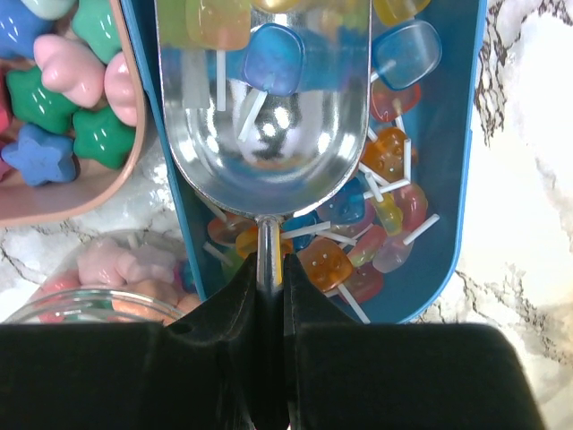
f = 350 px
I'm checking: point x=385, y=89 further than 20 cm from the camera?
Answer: No.
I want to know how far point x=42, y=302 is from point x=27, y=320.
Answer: Approximately 0.7 cm.
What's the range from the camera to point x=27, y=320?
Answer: Approximately 11.5 cm.
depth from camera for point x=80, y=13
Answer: Approximately 11.2 cm.
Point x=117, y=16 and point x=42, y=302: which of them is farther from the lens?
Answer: Point x=42, y=302.
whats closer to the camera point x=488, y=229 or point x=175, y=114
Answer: Point x=175, y=114.
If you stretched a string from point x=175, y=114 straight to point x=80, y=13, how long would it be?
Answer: Approximately 5.1 cm.
